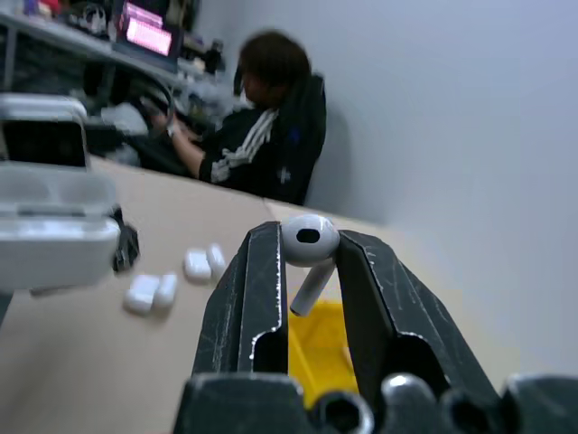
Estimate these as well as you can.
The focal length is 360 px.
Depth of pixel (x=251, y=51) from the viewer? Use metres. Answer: That's 1.141 m.
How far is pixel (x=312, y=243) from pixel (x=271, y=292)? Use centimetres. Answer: About 3.3 cm, straight-line.
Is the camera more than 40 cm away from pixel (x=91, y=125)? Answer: Nope.
